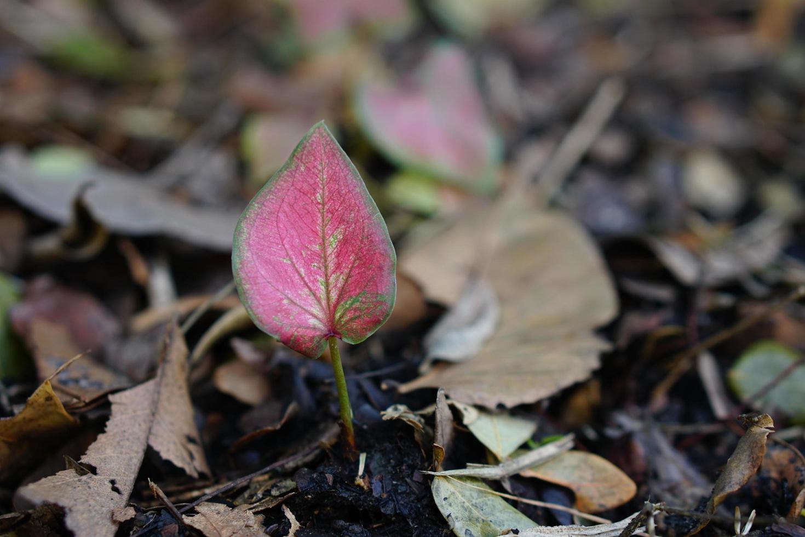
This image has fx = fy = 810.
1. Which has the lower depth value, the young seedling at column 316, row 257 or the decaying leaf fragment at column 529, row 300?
The young seedling.
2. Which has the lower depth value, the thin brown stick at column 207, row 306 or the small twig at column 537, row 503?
The small twig.
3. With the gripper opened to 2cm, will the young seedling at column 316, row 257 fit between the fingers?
No.
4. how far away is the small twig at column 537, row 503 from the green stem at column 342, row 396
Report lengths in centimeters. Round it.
About 6cm.
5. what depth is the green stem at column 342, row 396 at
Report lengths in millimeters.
About 192mm.
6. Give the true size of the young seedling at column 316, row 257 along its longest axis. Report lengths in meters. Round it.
About 0.07m.
